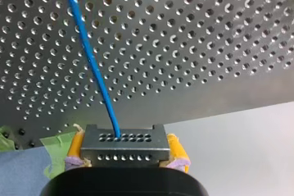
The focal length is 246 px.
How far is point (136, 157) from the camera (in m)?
0.103
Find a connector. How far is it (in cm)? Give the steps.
Position in the image: (123, 143)
Endpoints: (81, 146), (169, 146)
Size in the image = 169 - 81 = 88 px
Physical size: about 3.7 cm
Depth = focal length * physical size / size in the image = 246 * 3.7 / 88 = 10.3 cm
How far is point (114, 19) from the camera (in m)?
0.263
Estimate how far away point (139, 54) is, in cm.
28.6
